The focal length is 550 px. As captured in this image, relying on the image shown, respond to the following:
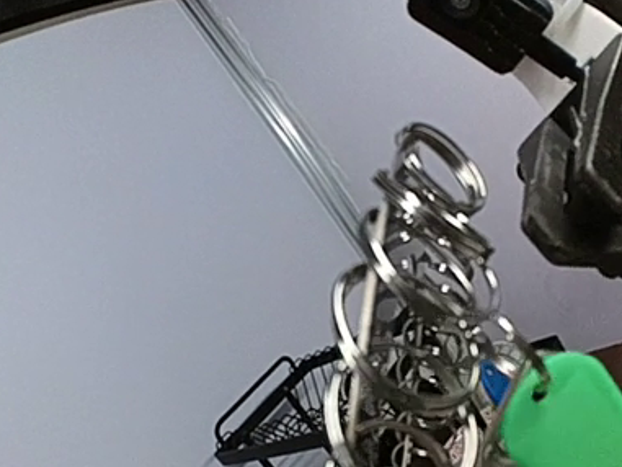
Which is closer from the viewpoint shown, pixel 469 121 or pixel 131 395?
pixel 131 395

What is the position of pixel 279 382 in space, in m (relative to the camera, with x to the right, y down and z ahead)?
(-0.046, 0.214, 0.770)

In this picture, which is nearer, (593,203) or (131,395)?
(593,203)

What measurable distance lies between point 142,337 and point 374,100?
52.2 cm

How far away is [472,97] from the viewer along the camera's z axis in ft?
2.581

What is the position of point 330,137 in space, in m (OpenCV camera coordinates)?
(0.034, -0.173, 0.986)

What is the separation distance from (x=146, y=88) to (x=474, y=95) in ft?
1.746

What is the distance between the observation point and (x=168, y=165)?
0.858 metres

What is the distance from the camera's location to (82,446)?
61.1 centimetres

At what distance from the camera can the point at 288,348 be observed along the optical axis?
2.783 feet

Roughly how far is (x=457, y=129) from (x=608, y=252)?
2.363ft

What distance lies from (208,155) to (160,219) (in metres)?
0.158

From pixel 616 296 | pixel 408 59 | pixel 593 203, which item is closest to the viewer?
pixel 593 203

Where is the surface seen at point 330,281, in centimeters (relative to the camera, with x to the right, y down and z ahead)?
(3.4, 8.4, 95.4)

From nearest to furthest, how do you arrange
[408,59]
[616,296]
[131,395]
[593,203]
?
[593,203], [131,395], [616,296], [408,59]

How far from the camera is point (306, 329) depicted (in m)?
0.884

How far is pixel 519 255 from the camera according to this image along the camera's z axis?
33.29 inches

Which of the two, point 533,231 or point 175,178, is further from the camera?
point 175,178

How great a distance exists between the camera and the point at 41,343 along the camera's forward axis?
0.637 meters

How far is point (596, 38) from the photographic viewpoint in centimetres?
19.0

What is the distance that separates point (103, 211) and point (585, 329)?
0.757 meters

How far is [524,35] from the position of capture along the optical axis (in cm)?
18.5

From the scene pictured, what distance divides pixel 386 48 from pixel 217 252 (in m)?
0.416
